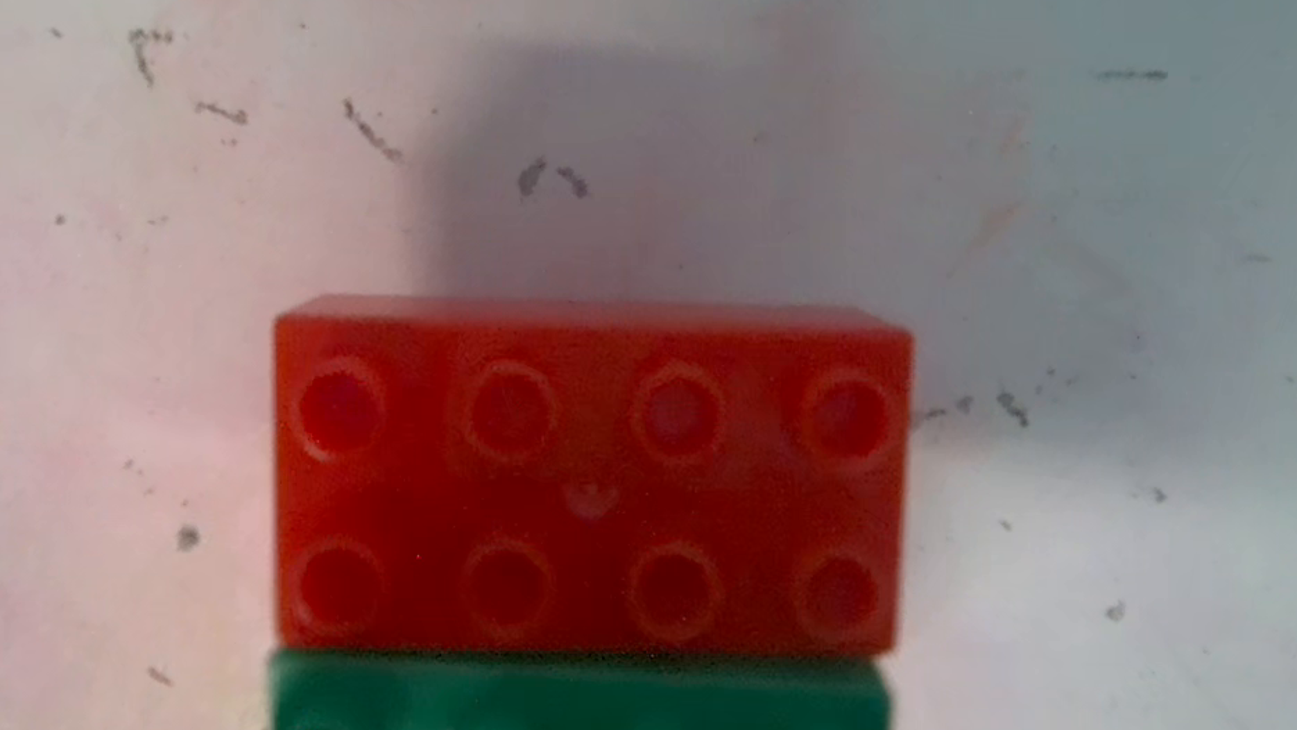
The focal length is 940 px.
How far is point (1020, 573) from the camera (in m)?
0.14
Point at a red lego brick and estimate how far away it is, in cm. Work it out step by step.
Position in the image: (551, 478)
Edge pixels: (278, 471), (902, 487)
Span in the image = √((902 − 278)² + (487 − 471)²) = 624 px
True span ≈ 5.6 cm
Depth = focal length × true span ÷ span in the image = 940 × 5.6 ÷ 624 = 8.4 cm
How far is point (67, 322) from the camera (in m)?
0.13
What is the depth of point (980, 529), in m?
0.14
